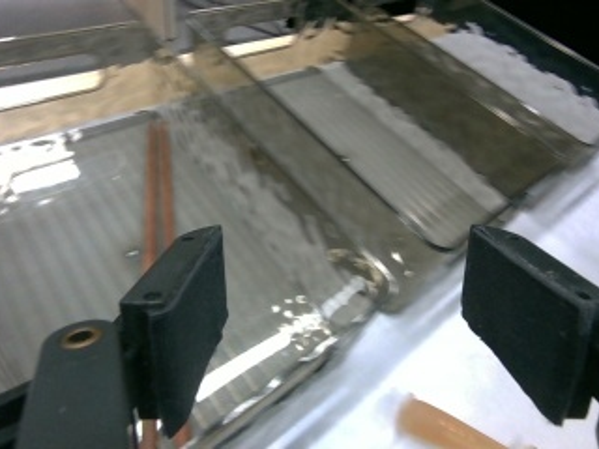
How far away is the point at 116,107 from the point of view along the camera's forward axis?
32.8 cm

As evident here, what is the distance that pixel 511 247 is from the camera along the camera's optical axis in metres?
0.083

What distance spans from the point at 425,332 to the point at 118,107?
28.7 centimetres

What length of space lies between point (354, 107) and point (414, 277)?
0.748ft

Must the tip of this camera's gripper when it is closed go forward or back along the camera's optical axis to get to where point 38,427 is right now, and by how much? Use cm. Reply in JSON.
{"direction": "back", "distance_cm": 6.4}

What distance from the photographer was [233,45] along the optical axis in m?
0.356

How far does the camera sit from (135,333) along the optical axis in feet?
0.223

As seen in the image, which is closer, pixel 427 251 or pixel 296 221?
pixel 427 251

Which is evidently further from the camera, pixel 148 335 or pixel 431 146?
pixel 431 146

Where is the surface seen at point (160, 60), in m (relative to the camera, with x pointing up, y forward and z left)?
(0.119, 0.298, 0.101)

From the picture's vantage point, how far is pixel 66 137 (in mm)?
309

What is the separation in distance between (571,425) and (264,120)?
27.0 centimetres

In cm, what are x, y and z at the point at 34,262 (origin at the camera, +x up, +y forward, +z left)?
(-2.3, 24.2, 15.5)

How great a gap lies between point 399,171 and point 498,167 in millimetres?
79

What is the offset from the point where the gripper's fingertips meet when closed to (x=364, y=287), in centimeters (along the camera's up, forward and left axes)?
(-2.4, 8.9, -1.9)

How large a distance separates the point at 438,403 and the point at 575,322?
191 millimetres

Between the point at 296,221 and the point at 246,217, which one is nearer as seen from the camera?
the point at 296,221

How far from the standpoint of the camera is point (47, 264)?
0.793 feet

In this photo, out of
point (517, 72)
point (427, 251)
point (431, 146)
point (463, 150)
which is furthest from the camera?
point (517, 72)

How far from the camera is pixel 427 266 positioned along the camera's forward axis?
21.7 centimetres

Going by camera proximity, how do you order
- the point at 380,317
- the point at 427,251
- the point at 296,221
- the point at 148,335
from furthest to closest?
the point at 380,317
the point at 296,221
the point at 427,251
the point at 148,335

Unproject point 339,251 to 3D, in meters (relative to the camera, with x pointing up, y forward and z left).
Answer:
(-0.014, 0.208, -0.021)

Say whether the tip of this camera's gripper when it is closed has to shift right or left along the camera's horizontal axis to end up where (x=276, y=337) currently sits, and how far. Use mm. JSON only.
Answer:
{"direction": "left", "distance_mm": 27}

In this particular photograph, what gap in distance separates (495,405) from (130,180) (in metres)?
0.280

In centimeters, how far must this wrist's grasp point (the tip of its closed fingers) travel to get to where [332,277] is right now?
11.5

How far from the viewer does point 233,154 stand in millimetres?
260

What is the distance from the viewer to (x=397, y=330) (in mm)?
256
